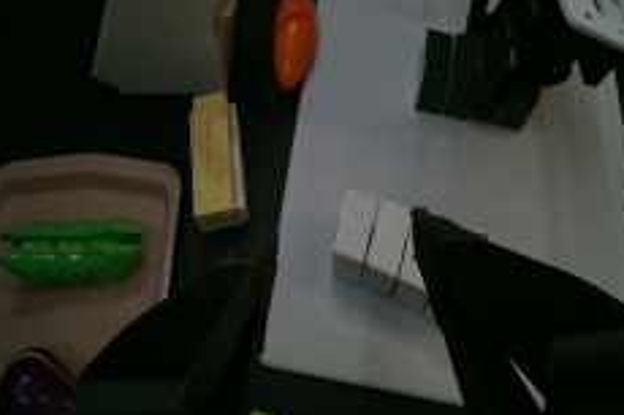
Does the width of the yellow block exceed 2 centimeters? Yes
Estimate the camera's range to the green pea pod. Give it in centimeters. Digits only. 27.7
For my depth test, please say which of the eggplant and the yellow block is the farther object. yellow block
